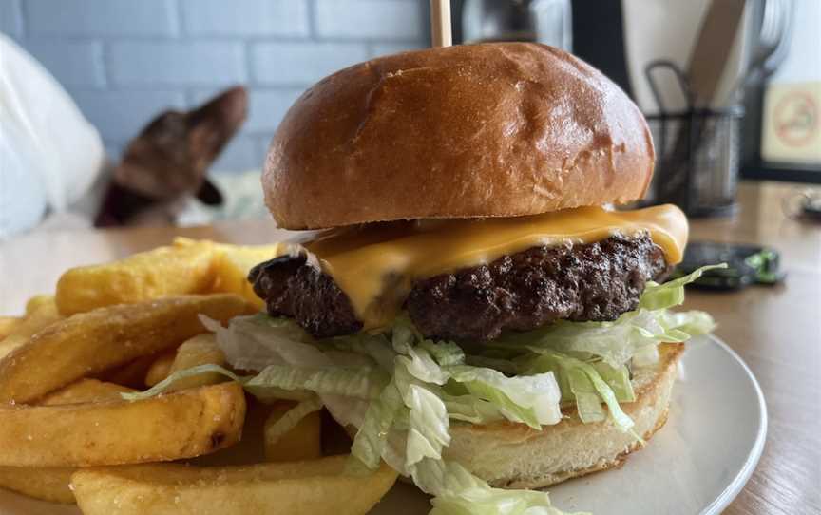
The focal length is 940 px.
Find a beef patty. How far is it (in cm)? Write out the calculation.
Pixel: (480, 292)
Edges: (269, 306), (665, 275)
Span in pixels = √((665 - 269)² + (306 - 275)²) = 397 px
Physical span ≈ 11.2 cm
Depth = focal length · physical span / span in pixels = 940 · 11.2 / 397 = 26.5 cm
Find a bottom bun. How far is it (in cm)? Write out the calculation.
Pixel: (567, 436)
Edges: (470, 470), (668, 398)
Span in pixels = √((668 - 470)² + (470 - 398)²) = 211 px
Physical span ≈ 5.7 cm
Depth = focal length · physical span / span in pixels = 940 · 5.7 / 211 = 25.4 cm
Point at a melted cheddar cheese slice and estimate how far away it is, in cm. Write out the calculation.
Pixel: (469, 245)
Edges: (324, 271), (683, 217)
Span in pixels = √((683 - 324)² + (271 - 217)²) = 363 px
Physical span ≈ 10.3 cm
Depth = focal length · physical span / span in pixels = 940 · 10.3 / 363 = 26.7 cm
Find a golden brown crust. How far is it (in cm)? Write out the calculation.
Pixel: (456, 140)
Edges: (268, 154), (644, 123)
Span in pixels = √((644 - 268)² + (154 - 123)²) = 377 px
Physical span ≈ 10.5 cm
Depth = focal length · physical span / span in pixels = 940 · 10.5 / 377 = 26.2 cm
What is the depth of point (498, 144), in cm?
25.5
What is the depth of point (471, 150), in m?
0.253
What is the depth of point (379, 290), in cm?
26.0
